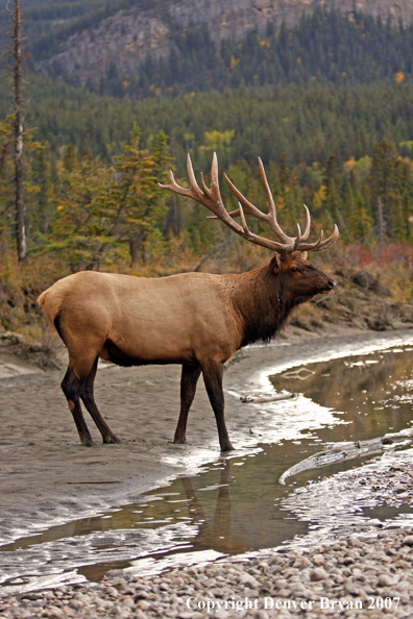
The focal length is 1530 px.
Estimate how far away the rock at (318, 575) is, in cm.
907.8
